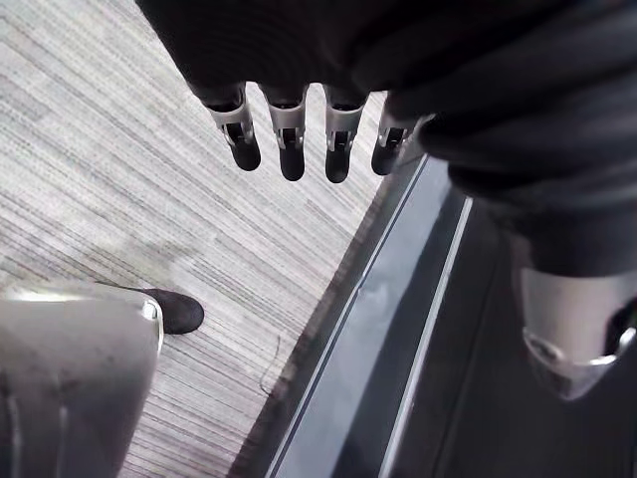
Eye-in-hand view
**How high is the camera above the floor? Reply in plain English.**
It's 59.5 cm up.

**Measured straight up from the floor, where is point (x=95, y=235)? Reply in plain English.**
It's 0.0 cm up.

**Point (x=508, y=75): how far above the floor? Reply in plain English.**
Its height is 56.9 cm.

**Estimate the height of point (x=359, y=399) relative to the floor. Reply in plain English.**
Its height is 13.8 cm.

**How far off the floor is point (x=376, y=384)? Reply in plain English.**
Its height is 13.8 cm.

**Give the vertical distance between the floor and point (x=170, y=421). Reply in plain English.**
It's 0.0 cm up.

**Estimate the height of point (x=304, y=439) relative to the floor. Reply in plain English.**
It's 13.8 cm up.

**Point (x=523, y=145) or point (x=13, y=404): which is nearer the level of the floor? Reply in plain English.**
It's point (x=13, y=404).

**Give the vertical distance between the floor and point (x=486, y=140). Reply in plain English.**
Its height is 56.0 cm.

